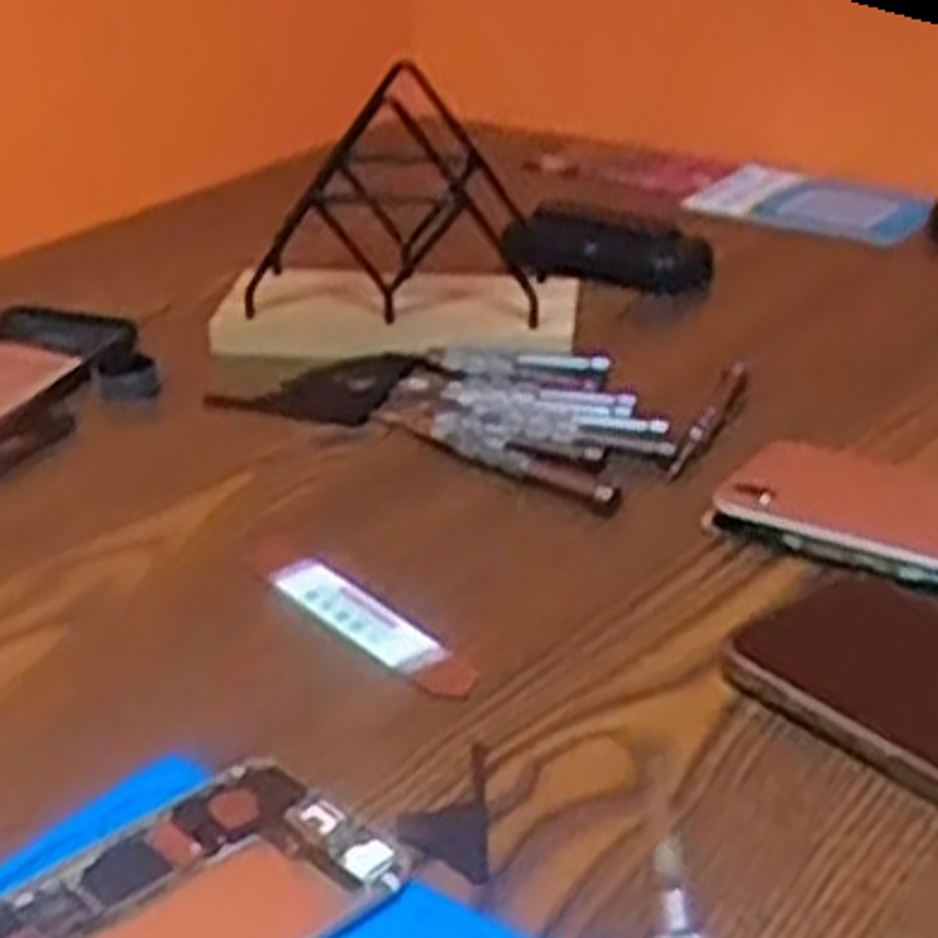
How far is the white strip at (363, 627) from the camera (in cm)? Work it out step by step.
Opposite edges: (256, 545), (468, 694)
Physical size ≈ 8.7 cm
Size in pixels = √((468 - 256)² + (694 - 545)²) = 259 px
Focal length ≈ 1570 px
Depth = focal length · physical size / size in pixels = 1570 · 8.7 / 259 = 52.7 cm
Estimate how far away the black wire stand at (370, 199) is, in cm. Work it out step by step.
Opposite edges: (242, 299), (539, 299)
Physical size ≈ 14.2 cm
Size in pixels = 539 - 242 = 297 px
Depth = focal length · physical size / size in pixels = 1570 · 14.2 / 297 = 75.1 cm
